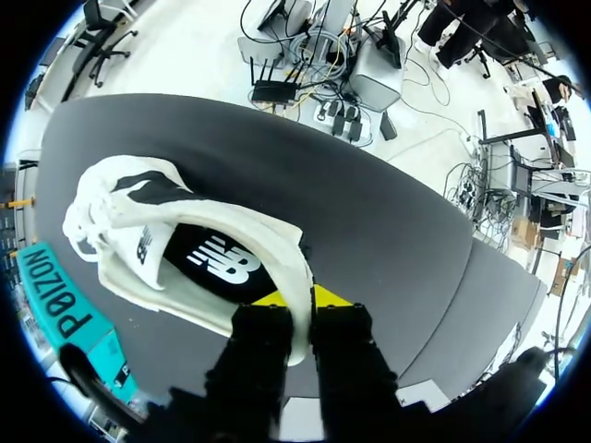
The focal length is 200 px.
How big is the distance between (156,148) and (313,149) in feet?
0.635

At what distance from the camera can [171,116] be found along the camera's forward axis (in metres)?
0.179

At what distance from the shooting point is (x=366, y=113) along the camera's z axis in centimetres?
79.9

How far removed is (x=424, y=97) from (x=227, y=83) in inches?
50.22

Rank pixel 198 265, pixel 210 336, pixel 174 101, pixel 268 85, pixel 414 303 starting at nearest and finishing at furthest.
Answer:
1. pixel 198 265
2. pixel 174 101
3. pixel 210 336
4. pixel 414 303
5. pixel 268 85

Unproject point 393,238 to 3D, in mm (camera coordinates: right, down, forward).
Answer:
(115, 26, 219)

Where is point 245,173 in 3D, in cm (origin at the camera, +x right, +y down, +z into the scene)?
(-5.8, -4.6, 19.6)

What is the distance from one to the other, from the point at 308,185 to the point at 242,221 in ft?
0.373

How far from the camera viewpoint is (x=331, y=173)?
0.669 feet

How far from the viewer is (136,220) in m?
0.096

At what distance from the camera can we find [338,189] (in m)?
0.206

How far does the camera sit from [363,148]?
855 millimetres

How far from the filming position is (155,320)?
0.662 feet

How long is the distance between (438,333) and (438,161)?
45.08 inches

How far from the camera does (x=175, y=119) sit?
181mm

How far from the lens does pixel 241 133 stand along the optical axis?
19.1 centimetres

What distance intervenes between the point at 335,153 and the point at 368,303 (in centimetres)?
19.0

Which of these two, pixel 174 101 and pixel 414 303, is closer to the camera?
pixel 174 101

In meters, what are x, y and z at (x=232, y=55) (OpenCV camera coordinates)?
(-0.416, -0.990, 0.831)

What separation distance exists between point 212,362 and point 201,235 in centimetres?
22.8

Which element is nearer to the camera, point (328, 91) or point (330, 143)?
point (330, 143)

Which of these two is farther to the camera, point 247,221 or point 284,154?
point 284,154

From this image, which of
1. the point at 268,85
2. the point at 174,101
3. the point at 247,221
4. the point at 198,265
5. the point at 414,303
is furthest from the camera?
the point at 268,85
